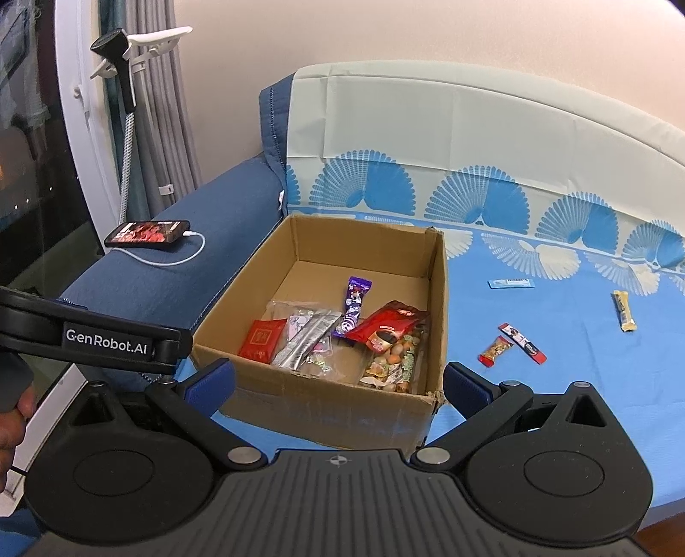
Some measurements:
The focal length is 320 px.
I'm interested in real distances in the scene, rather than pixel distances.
Query: Please compute the straight-line distance between point 342,259 and point 195,250.
Result: 271 millimeters
Query: From the camera, how far is point 338,321?
Result: 492 millimeters
Query: Give the 3D distance separating point 523,364 and point 338,321.
Result: 306 millimeters
Query: Along the viewing direction, how far away is point 534,338?
Result: 475 millimeters
